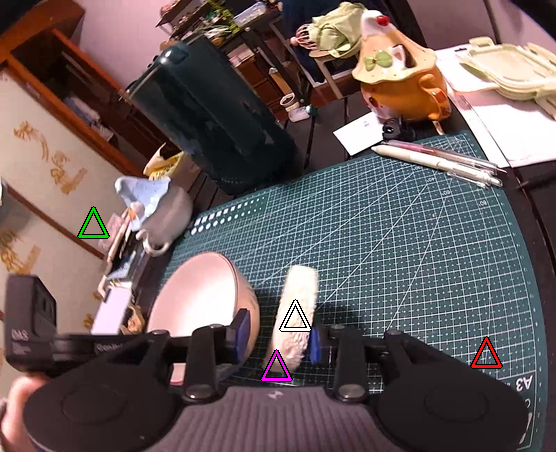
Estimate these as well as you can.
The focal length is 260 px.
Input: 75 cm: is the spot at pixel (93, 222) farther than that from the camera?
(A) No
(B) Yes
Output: B
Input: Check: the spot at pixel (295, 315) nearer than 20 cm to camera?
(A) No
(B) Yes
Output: B
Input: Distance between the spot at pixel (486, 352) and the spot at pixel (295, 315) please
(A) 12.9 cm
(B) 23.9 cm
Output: A
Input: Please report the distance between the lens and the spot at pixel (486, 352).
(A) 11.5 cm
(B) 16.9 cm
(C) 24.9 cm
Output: A
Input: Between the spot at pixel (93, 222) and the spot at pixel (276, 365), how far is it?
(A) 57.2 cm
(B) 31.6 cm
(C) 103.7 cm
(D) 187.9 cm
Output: D
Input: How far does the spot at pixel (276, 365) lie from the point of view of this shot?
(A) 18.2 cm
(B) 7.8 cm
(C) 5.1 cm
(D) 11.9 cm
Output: D
